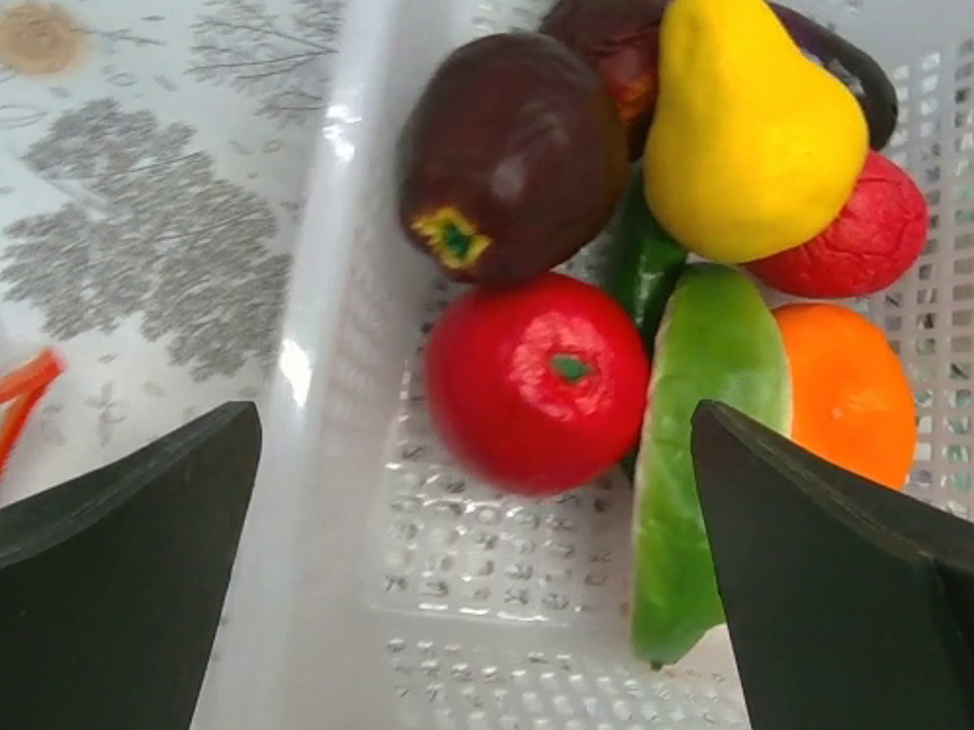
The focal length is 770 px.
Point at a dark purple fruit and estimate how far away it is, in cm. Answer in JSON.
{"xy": [509, 155], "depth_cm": 21.8}
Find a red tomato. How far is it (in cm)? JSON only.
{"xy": [538, 382], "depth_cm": 23.5}
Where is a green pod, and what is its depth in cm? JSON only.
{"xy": [716, 349], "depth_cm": 25.0}
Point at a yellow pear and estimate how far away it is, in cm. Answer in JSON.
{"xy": [750, 128], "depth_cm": 23.1}
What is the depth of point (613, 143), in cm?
23.7
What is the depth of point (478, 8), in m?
0.327
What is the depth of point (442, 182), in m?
0.221
